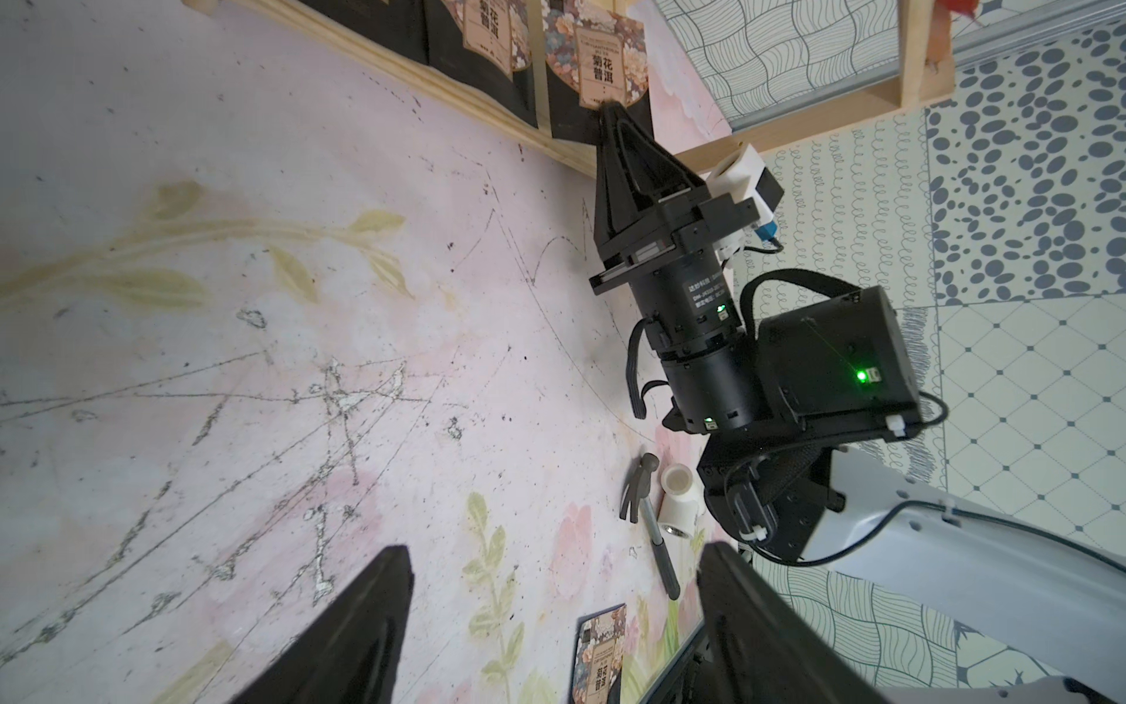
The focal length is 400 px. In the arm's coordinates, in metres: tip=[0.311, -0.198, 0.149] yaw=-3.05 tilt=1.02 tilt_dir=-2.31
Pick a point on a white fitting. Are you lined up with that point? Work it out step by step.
White fitting: pixel (682, 507)
Where the gripper would land, going straight down: (332, 492)
Gap right in the image ≈ 0.336 m
Gap up in the image ≈ -0.064 m
Image right, in the arm's axes = (cos(yaw), sin(yaw)) = (cos(-3.05), sin(-3.05)) = (-0.996, -0.091)
Image up, in the arm's axes = (-sin(yaw), cos(yaw)) = (0.091, -0.996)
Move = gap right × image right + gap up × image up = 0.336 × (-0.996, -0.091) + (-0.064) × (0.091, -0.996) = (-0.340, 0.033) m
Target = tip + move = (0.311, -0.198) + (-0.340, 0.033) = (-0.029, -0.165) m
Length of the move = √((-0.340)² + 0.033²) = 0.342 m
Lined up (within 0.02 m)? 0.342 ≥ 0.02, so no
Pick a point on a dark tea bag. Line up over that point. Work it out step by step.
Dark tea bag: pixel (596, 42)
Where the gripper would land, going straight down: (332, 492)
Gap right in the image ≈ 0.112 m
Gap up in the image ≈ 0.250 m
Image right, in the arm's axes = (cos(yaw), sin(yaw)) = (cos(-3.05), sin(-3.05)) = (-0.996, -0.091)
Image up, in the arm's axes = (-sin(yaw), cos(yaw)) = (0.091, -0.996)
Move = gap right × image right + gap up × image up = 0.112 × (-0.996, -0.091) + 0.250 × (0.091, -0.996) = (-0.089, -0.259) m
Target = tip + move = (0.311, -0.198) + (-0.089, -0.259) = (0.222, -0.457) m
Length of the move = √((-0.089)² + (-0.259)²) = 0.274 m
Lined up before the move (within 0.02 m)? 0.274 ≥ 0.02, so no
